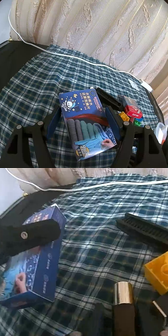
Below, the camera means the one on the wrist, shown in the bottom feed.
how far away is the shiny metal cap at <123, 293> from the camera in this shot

11.5 centimetres

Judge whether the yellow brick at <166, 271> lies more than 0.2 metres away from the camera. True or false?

false

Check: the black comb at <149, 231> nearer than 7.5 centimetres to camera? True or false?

false

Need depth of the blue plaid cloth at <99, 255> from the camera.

18.0 centimetres

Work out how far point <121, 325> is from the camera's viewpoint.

9.6 centimetres

